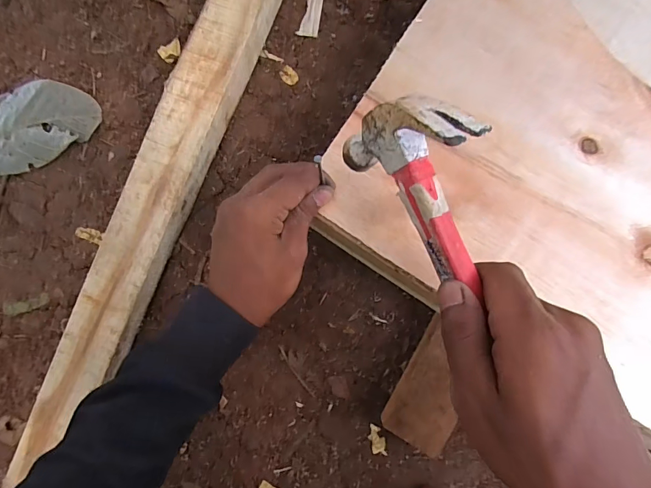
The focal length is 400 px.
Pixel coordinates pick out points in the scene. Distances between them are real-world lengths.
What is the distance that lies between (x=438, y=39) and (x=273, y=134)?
0.181m

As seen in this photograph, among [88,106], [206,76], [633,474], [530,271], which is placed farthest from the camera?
[88,106]

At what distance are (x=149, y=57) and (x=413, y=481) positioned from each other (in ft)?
1.766

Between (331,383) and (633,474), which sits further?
(331,383)

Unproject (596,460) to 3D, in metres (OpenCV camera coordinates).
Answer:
(0.116, 0.093, 0.169)

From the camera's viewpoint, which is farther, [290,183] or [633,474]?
[290,183]

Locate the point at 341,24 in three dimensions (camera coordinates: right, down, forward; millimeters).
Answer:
(16, -237, 441)

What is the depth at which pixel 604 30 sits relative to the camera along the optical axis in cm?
34.6

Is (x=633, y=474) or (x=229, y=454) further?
(x=229, y=454)

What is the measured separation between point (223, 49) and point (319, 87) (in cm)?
10.4

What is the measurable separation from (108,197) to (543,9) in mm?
452

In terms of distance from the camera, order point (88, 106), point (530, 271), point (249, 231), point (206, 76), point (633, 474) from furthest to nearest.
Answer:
point (88, 106) → point (206, 76) → point (530, 271) → point (249, 231) → point (633, 474)

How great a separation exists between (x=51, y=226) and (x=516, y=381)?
1.522 ft

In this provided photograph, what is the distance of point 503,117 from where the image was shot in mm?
335

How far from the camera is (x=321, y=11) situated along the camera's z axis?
1.454 ft

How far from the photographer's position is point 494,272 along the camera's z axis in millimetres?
215

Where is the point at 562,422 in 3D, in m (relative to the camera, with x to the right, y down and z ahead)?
(0.102, 0.077, 0.171)

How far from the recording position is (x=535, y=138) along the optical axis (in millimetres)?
334

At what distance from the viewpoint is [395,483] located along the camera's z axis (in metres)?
0.397

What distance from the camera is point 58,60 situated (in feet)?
1.485

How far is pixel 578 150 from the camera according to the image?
1.085ft

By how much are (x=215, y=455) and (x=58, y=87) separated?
435mm

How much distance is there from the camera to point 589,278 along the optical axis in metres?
0.314
